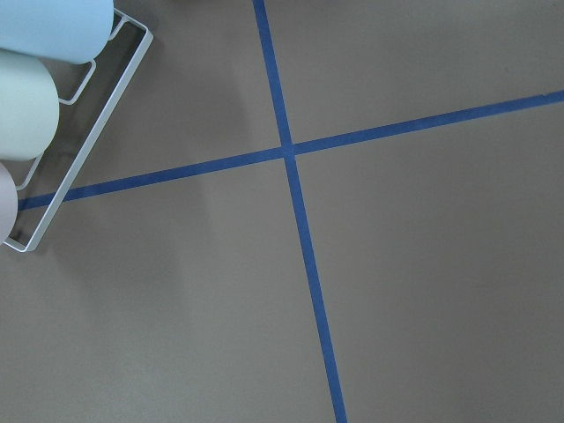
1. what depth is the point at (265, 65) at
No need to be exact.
About 37 cm.
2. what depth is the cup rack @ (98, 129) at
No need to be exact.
About 37 cm.
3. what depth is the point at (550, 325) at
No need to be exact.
About 37 cm.
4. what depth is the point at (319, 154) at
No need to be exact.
About 37 cm.
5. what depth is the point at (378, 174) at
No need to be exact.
About 37 cm.
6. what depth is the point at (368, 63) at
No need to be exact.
About 37 cm.
